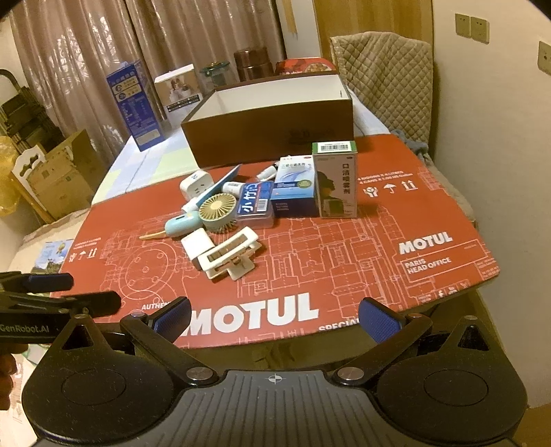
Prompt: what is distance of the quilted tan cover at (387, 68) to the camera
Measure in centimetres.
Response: 71.6 centimetres

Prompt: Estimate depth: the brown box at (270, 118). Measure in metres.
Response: 0.440 metres

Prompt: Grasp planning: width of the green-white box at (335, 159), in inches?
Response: 2.0 inches

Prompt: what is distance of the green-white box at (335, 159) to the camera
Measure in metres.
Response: 0.299 metres

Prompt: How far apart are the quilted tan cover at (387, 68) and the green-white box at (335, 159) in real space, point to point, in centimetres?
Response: 73.8 centimetres

